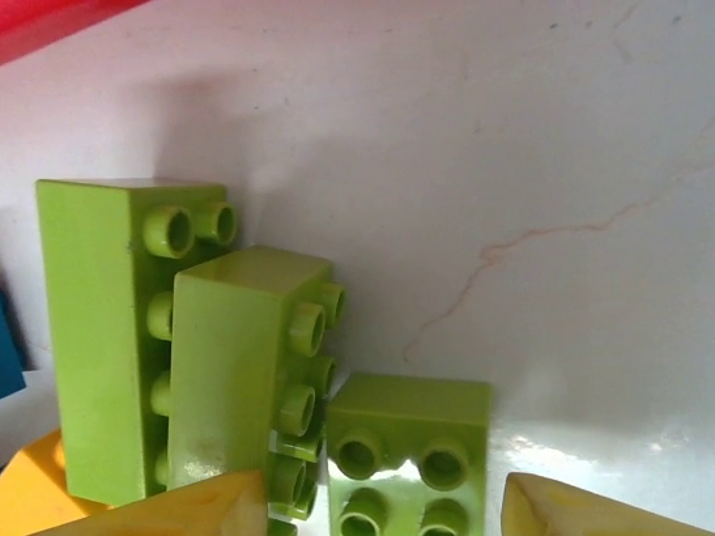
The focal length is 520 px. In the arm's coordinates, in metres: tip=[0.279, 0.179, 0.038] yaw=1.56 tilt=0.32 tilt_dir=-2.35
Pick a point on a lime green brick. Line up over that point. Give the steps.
Lime green brick: at (409, 503)
Going straight down, the gripper lands at: (393, 477)
Offset right in the image ≈ 0.003 m
Offset up in the image ≈ -0.006 m
Image right, in the arm's axes = (cos(yaw), sin(yaw)) = (cos(1.56), sin(1.56)) = (0.011, 1.000)
Image up, in the arm's axes = (-sin(yaw), cos(yaw)) = (-1.000, 0.011)
Move = offset right × image right + offset up × image up = 0.003 × (0.011, 1.000) + (-0.006) × (-1.000, 0.011) = (0.006, 0.003) m
New position = tip + move = (0.279, 0.179) + (0.006, 0.003) = (0.285, 0.182) m
Length of the move = √(0.006² + 0.003²) = 0.007 m
Lined up already (within 0.02 m)? 0.007 < 0.02, so yes
